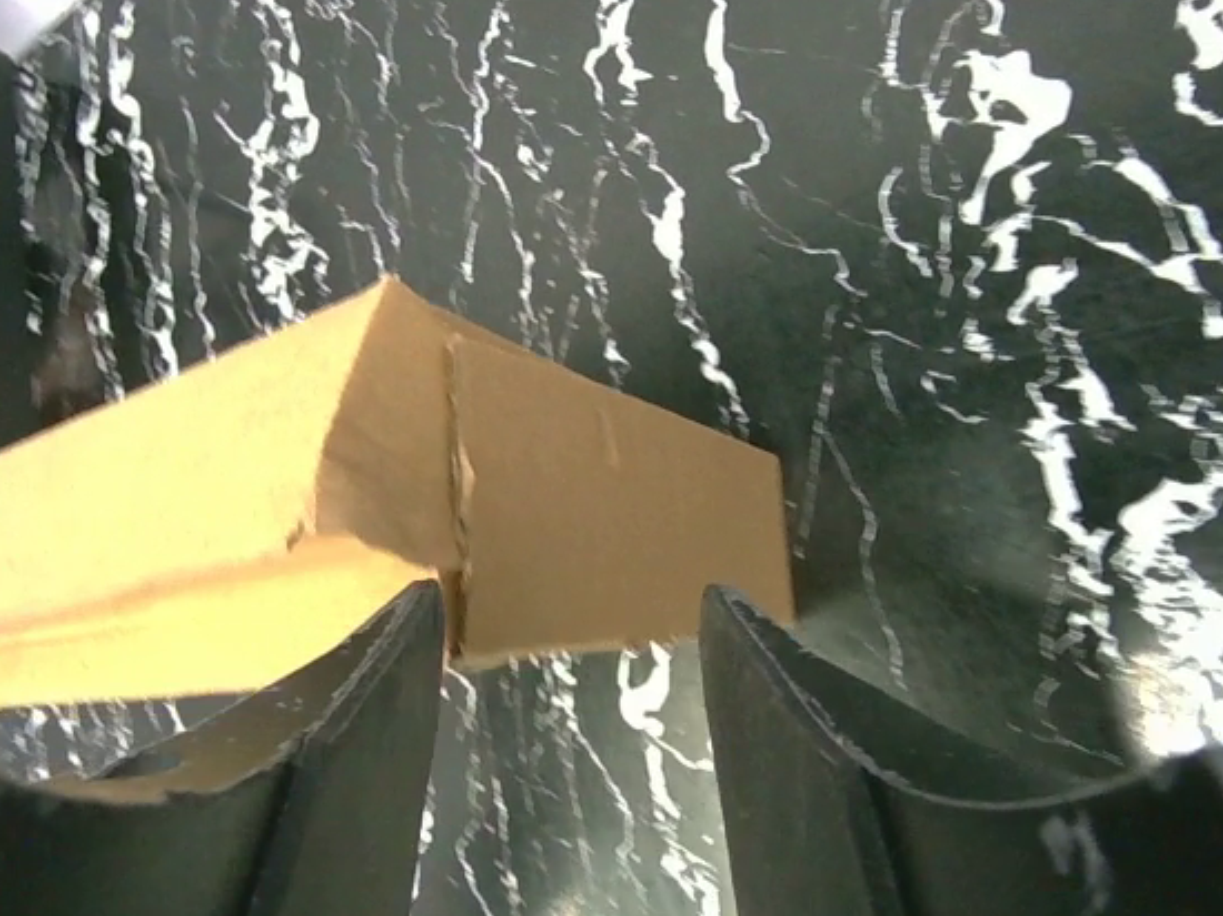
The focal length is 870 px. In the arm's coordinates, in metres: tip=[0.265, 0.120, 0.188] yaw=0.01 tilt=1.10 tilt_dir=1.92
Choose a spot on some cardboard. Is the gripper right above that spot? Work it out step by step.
Cardboard: at (187, 539)
Going straight down, the gripper lands at: (859, 605)
Error right in the picture ≈ -0.053 m
Error up in the picture ≈ 0.012 m
Picture right, in the arm's axes = (cos(yaw), sin(yaw)) = (cos(0.01), sin(0.01)) = (1.000, 0.010)
Picture up, in the arm's axes = (-sin(yaw), cos(yaw)) = (-0.010, 1.000)
Move = error right × picture right + error up × picture up = -0.053 × (1.000, 0.010) + 0.012 × (-0.010, 1.000) = (-0.053, 0.011) m
New position = tip + move = (0.265, 0.120) + (-0.053, 0.011) = (0.212, 0.131) m
Length of the move = √((-0.053)² + 0.011²) = 0.054 m
Lined up (within 0.02 m)? 0.054 ≥ 0.02, so no
